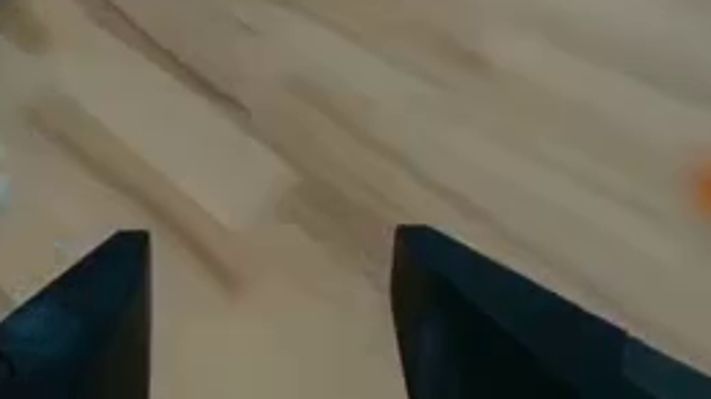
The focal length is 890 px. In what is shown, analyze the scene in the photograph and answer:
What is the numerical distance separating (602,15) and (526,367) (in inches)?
14.55

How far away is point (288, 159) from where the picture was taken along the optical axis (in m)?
0.414

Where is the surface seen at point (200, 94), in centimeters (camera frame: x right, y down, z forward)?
(-8.1, -5.5, 45.5)

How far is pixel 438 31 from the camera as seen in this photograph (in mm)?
439

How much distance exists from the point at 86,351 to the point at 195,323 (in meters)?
0.308

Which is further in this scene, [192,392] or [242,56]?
[242,56]

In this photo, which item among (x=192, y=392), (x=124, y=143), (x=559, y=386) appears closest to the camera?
(x=559, y=386)

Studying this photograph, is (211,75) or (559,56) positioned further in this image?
(211,75)

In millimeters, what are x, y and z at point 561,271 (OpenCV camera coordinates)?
(73, 26, 351)

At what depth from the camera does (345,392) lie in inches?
13.42

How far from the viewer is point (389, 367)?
343mm

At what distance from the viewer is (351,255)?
0.376m

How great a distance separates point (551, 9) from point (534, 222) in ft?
0.388

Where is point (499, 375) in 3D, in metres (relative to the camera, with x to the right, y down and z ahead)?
(0.012, 0.015, 0.083)

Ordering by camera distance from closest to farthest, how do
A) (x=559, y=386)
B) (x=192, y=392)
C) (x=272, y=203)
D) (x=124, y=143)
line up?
(x=559, y=386)
(x=192, y=392)
(x=272, y=203)
(x=124, y=143)

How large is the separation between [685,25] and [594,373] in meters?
0.361

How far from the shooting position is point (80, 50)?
501 mm

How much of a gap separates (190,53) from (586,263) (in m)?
0.237

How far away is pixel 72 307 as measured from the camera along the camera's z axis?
0.079 m

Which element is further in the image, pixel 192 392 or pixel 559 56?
pixel 559 56

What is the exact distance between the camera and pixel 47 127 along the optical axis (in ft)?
1.538

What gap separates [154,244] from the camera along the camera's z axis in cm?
40.3

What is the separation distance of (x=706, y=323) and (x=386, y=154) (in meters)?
0.141
